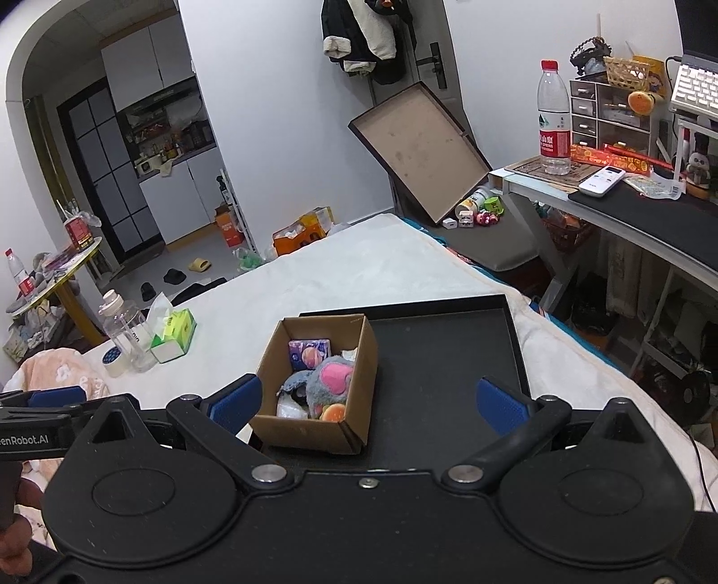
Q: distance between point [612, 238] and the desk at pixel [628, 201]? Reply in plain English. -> The 3D distance between point [612, 238] and the desk at pixel [628, 201] comes to 34.1 cm.
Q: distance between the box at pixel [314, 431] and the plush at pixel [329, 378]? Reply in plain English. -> The 3D distance between the box at pixel [314, 431] and the plush at pixel [329, 378] comes to 8.9 cm.
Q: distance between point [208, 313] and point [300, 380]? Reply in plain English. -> The 3D distance between point [208, 313] and point [300, 380] comes to 51.0 cm.
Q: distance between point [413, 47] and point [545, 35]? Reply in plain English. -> The 3D distance between point [413, 47] and point [545, 35] comes to 73.7 cm.
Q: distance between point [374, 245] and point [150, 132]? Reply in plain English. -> The 3D distance between point [374, 245] and point [150, 132] comes to 293.8 cm.
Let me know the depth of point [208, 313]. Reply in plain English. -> The distance between the lens and point [208, 313] is 86.2 cm.
